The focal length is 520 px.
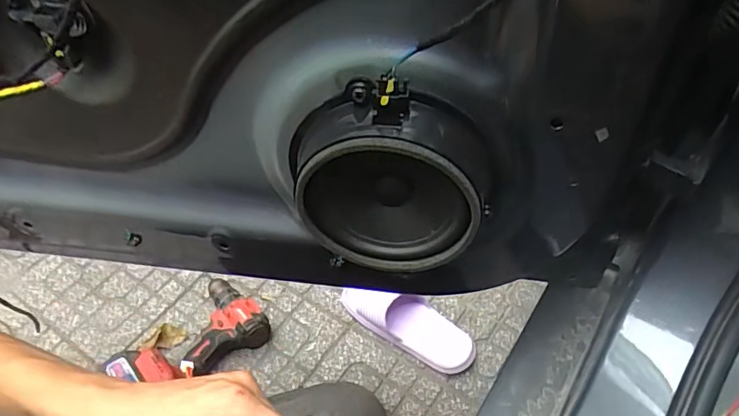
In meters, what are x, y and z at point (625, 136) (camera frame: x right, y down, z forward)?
(0.159, -0.044, 0.320)

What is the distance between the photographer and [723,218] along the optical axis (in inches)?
15.40

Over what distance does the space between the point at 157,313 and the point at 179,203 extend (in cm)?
61.9

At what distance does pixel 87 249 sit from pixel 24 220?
0.059 m

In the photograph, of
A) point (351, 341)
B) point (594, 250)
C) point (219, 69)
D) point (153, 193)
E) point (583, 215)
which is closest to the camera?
point (219, 69)

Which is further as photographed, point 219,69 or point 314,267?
point 314,267

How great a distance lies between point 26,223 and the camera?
50.0 cm

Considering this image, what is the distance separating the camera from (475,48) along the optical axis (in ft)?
0.911

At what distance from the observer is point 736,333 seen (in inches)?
14.78

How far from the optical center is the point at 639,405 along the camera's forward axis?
0.413 metres

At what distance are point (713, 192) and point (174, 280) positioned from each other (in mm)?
906

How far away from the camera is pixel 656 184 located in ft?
1.540

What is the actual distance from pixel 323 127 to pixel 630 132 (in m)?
0.194

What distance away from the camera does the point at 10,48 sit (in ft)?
1.258

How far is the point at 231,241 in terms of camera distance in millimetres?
461

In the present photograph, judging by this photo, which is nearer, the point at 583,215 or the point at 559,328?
the point at 583,215

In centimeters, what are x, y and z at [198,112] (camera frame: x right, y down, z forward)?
(-11.9, -6.6, 37.5)

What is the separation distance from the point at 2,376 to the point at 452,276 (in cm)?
32.1

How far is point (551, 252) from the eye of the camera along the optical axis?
0.410m

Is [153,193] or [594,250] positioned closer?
[153,193]

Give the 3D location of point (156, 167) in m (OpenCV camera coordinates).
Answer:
(-0.167, -0.031, 0.422)

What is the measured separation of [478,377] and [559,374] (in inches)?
13.19

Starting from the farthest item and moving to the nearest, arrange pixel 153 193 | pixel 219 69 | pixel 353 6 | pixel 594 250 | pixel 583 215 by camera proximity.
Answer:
pixel 594 250 > pixel 153 193 > pixel 583 215 > pixel 219 69 > pixel 353 6
